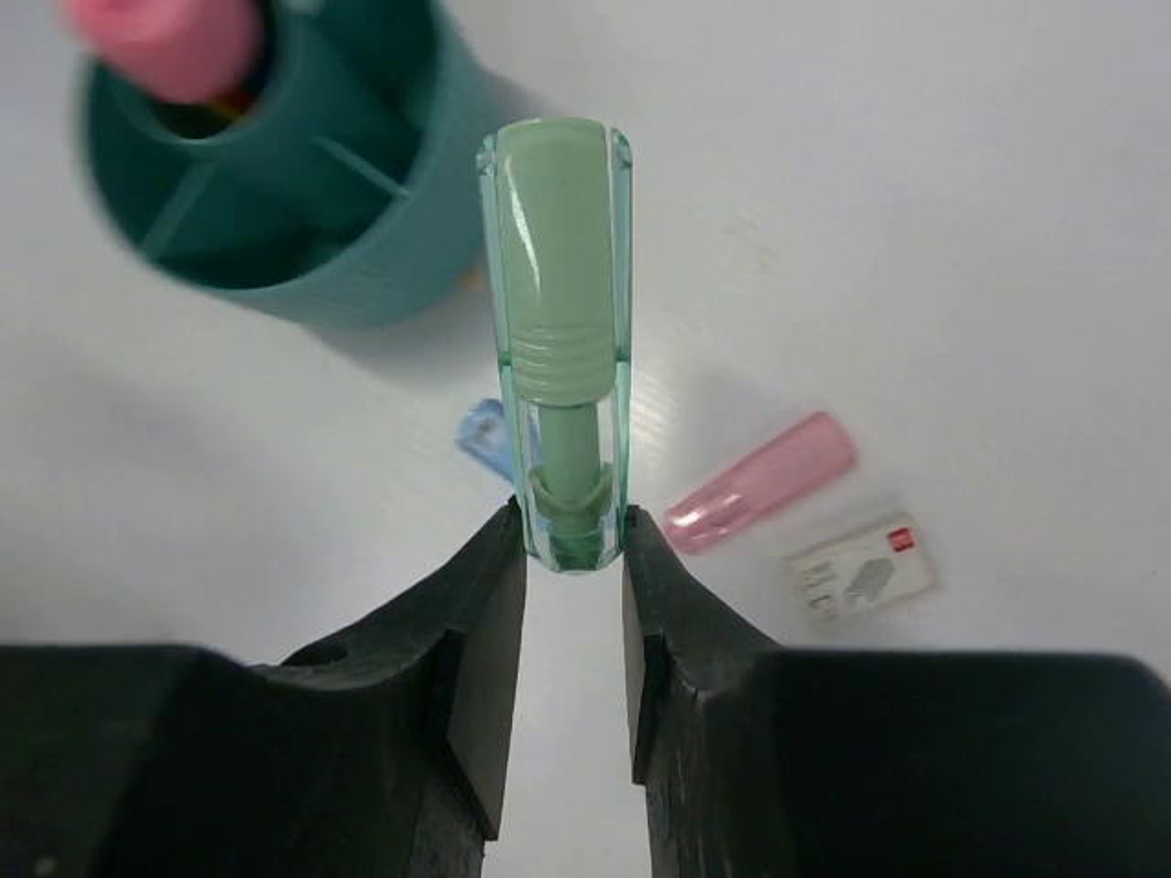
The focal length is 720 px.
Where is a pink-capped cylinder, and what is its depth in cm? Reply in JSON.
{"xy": [815, 452], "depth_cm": 29.5}
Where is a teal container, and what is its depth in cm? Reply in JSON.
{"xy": [322, 211], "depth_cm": 28.6}
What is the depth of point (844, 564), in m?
0.29
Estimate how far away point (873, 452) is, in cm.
30.1
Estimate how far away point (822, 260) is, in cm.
31.1
